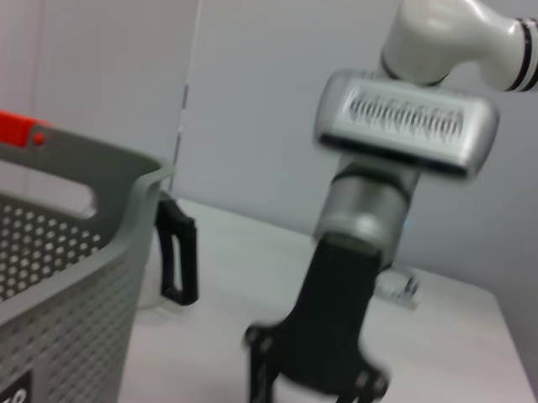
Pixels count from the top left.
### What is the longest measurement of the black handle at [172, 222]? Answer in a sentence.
It's about 10.6 cm long.

